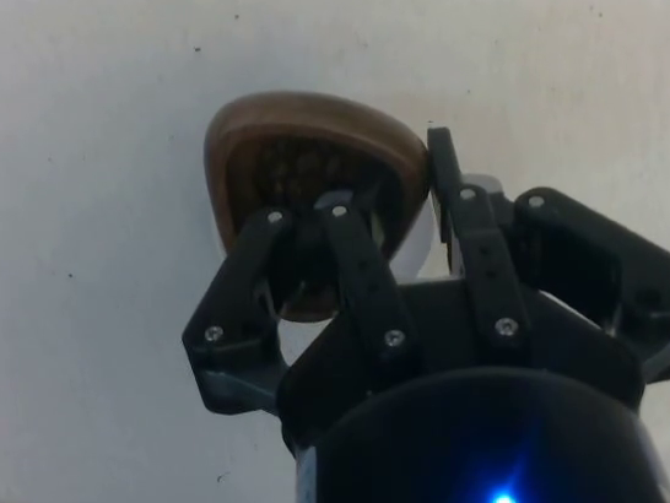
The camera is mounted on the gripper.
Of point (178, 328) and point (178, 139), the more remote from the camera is point (178, 328).
